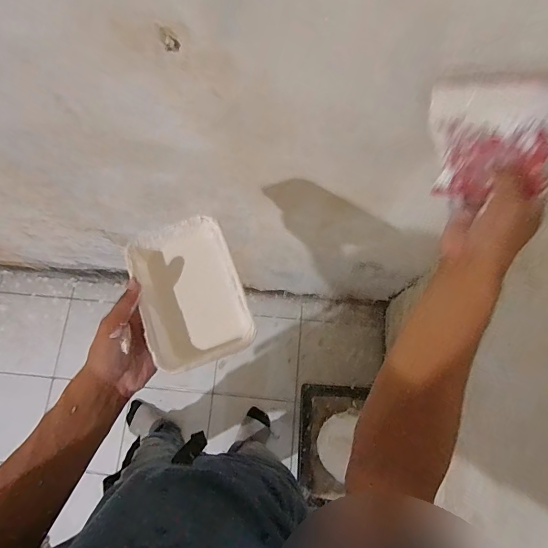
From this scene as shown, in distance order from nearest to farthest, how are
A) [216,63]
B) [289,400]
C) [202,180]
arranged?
[216,63], [202,180], [289,400]

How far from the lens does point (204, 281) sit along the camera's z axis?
463 mm

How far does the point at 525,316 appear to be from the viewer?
60.4 centimetres

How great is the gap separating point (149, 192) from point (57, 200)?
28.5 cm

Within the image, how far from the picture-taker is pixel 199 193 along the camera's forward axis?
0.714 meters

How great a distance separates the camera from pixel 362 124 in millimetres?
500

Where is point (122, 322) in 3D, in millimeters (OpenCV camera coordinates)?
(-169, 55, 418)

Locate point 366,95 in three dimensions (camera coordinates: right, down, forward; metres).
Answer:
(0.108, -0.208, 0.452)

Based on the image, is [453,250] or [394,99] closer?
[453,250]

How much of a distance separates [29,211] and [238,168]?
2.086ft

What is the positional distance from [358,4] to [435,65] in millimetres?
106

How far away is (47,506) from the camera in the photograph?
1.249 ft

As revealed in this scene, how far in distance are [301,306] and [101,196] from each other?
86.7 centimetres

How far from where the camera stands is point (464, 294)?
37.8cm

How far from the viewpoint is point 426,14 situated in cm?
37.0

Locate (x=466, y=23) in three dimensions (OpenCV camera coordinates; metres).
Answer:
(0.186, -0.242, 0.378)

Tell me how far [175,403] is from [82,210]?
0.799m

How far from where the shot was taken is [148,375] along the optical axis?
0.441m

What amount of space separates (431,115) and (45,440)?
1.715 ft

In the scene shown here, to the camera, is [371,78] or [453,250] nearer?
[453,250]

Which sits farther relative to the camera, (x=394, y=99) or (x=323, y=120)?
(x=323, y=120)

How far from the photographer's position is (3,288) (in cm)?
149.6

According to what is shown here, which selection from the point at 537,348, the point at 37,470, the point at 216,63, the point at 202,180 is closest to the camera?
the point at 37,470
